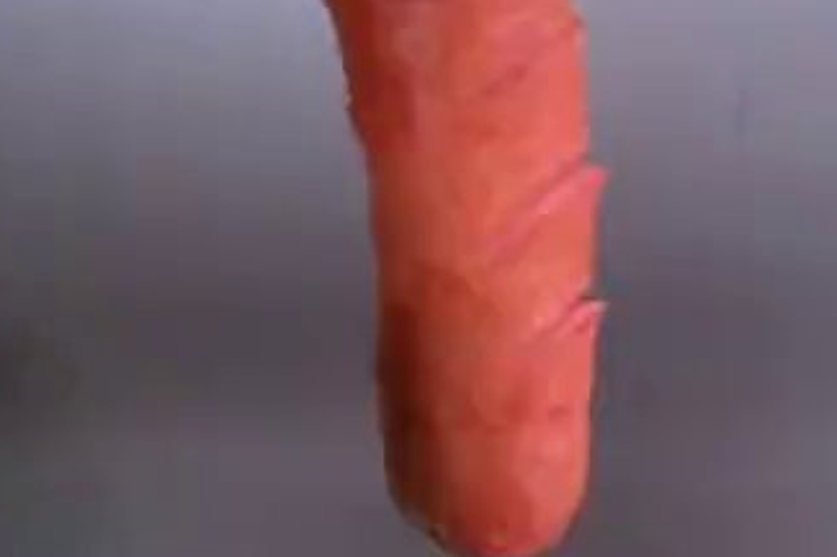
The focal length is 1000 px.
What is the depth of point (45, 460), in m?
0.297
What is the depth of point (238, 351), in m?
0.299
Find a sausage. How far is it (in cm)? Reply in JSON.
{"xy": [472, 179], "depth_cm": 10.8}
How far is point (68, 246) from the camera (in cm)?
29.0
